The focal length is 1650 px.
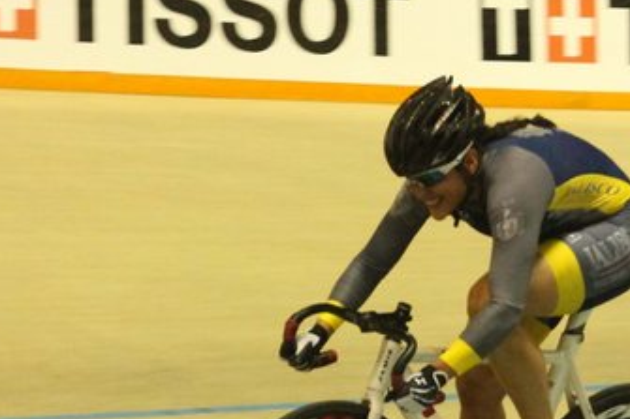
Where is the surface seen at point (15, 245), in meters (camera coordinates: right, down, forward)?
(-1.24, 0.15, 6.86)

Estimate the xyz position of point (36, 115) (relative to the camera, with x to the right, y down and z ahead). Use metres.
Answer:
(-1.48, -0.50, 8.83)

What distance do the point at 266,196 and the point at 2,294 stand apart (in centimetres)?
199

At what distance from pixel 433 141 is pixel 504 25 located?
25.0 feet

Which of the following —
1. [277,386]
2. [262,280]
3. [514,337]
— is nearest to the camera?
[514,337]

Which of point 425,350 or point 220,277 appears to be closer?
point 425,350

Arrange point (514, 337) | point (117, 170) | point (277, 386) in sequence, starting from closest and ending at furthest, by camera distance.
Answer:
point (514, 337) < point (277, 386) < point (117, 170)

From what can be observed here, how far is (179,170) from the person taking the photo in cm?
826

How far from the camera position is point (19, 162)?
7.95 meters

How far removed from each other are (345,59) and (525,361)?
710 cm

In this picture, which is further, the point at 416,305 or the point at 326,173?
the point at 326,173

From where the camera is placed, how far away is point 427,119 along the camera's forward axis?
3074 millimetres

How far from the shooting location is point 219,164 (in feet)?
27.7

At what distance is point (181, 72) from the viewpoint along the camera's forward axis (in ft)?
32.0

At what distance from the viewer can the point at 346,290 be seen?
332 cm

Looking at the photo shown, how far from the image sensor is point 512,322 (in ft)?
9.94

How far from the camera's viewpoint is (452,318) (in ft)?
21.6

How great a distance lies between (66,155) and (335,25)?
8.24 feet

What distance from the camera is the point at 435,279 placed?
23.2 ft

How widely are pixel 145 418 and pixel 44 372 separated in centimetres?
55

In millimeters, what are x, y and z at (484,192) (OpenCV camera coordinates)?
(328, -33, 3205)

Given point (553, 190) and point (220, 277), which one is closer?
point (553, 190)

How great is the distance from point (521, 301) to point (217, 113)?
6576mm
